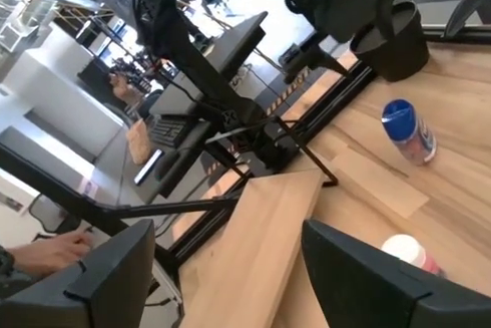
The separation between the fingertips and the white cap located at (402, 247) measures 0.316 metres.
